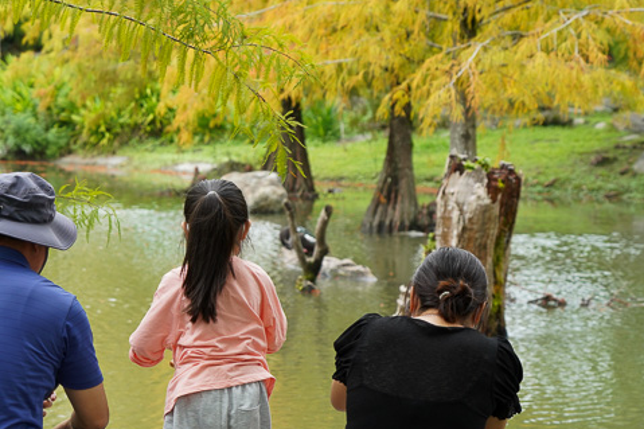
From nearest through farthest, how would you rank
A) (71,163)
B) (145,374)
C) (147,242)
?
1. (145,374)
2. (147,242)
3. (71,163)

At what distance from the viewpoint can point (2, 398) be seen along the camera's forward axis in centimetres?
313

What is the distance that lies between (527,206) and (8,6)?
17.9 meters

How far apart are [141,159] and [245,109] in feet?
80.3

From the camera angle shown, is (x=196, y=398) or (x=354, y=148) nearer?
(x=196, y=398)

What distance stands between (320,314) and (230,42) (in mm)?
7133

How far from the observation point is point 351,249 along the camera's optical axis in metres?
15.1

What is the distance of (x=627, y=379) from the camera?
8.46m

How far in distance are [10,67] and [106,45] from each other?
73.7 ft

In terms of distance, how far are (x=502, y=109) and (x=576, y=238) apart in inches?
153

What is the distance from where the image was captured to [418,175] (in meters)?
24.5

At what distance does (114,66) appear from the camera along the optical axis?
2101 cm

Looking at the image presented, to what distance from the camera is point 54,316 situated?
127 inches

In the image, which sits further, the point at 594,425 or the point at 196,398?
the point at 594,425

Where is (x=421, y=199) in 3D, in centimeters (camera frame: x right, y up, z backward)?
(182, 27, -2080)

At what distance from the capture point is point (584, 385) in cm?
827

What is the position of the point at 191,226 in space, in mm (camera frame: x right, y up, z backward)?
(-437, -40, -3702)

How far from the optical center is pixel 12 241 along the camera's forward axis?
3381mm

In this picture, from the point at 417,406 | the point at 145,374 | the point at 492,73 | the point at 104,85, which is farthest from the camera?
the point at 104,85

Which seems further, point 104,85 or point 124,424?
point 104,85

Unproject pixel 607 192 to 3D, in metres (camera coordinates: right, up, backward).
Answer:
(5.69, 0.42, -22.89)

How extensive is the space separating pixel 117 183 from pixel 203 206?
20.4m

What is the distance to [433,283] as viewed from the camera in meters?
3.47
